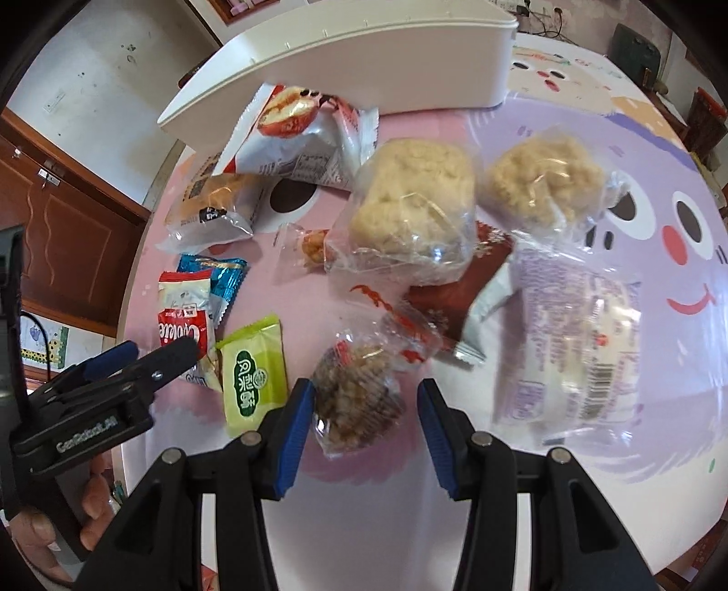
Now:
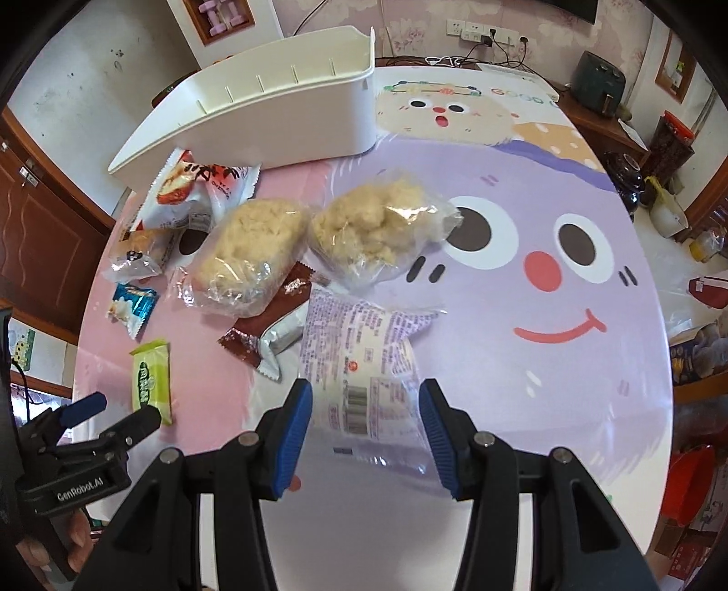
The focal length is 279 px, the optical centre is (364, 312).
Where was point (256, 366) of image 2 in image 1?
[449, 350]
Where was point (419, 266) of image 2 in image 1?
[593, 232]
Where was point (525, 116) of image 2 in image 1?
[615, 90]
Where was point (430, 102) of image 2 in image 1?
[530, 65]
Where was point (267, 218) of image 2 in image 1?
[440, 158]
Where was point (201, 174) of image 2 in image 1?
[327, 101]
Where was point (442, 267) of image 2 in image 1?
[610, 234]
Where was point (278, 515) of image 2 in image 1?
[457, 534]
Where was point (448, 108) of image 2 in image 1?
[551, 73]
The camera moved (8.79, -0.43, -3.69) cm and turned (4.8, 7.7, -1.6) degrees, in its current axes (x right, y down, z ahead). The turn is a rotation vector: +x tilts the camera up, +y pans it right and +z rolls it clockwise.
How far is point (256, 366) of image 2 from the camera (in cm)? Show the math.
In image 1: (449, 350)
Lens distortion: too large to triangulate
Estimated depth ~ 15.9 cm
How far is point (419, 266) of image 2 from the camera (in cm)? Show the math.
In image 1: (593, 232)
Lens distortion: too large to triangulate
Estimated depth ~ 18.2 cm
